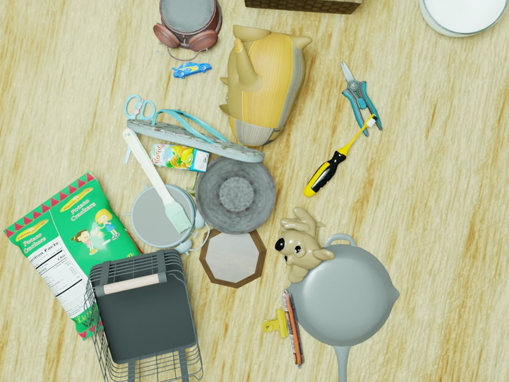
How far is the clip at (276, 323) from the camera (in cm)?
91.4
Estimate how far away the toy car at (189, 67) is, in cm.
92.2
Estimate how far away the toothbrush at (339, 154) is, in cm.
91.0
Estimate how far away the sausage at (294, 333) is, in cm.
91.5
